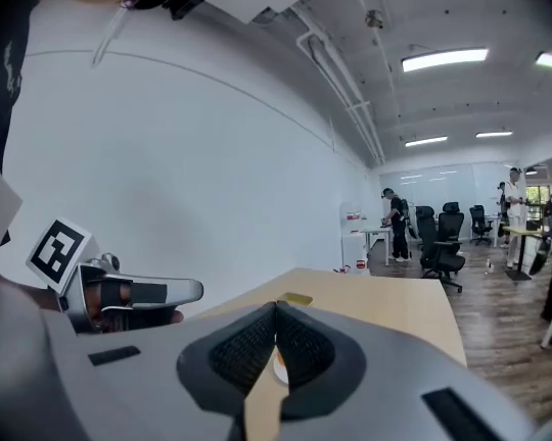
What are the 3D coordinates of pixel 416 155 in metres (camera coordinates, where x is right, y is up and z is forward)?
(4.049, 1.914, 3.341)

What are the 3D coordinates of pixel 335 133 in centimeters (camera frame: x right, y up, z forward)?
(95.2, 141.1, 220.2)

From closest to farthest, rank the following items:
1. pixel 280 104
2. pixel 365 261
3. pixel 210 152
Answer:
pixel 210 152, pixel 280 104, pixel 365 261

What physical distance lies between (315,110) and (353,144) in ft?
5.72

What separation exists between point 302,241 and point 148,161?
1169mm

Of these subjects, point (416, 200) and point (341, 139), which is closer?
point (341, 139)

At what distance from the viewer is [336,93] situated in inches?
60.80

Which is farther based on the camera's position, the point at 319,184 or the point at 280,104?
the point at 319,184

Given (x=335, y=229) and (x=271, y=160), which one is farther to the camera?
(x=335, y=229)

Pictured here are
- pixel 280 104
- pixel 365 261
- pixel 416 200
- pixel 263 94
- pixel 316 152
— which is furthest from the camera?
pixel 416 200

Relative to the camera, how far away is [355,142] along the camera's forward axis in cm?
313.9

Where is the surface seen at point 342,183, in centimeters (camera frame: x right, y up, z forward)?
(101.7, 57.3, 220.5)

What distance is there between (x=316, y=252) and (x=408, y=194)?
418.4cm

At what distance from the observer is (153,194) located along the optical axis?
0.54 metres

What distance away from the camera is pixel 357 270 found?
1.76m

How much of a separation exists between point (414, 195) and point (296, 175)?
440.8cm

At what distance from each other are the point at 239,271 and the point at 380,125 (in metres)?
5.01

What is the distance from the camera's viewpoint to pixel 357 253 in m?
1.89

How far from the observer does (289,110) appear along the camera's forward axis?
1.29 meters

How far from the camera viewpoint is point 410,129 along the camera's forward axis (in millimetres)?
3159

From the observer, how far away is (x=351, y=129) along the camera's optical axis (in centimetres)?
296.8

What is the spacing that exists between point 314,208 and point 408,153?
14.532 feet

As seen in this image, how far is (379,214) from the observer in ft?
13.71
